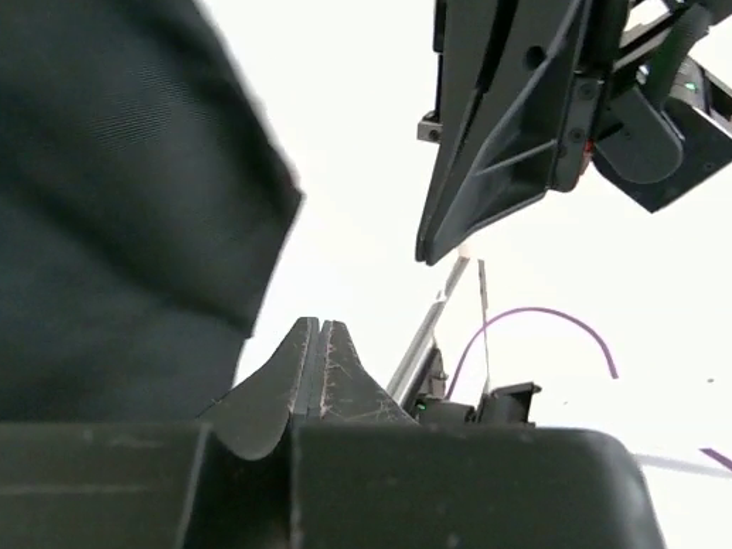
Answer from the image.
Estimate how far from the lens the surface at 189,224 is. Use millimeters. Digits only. 236
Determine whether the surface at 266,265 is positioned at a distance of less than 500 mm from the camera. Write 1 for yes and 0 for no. 1
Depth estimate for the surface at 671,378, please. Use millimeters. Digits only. 456
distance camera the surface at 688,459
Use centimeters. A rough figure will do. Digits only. 73
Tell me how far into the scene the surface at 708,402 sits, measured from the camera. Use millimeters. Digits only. 426
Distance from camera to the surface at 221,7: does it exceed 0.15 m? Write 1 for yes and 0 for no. 1
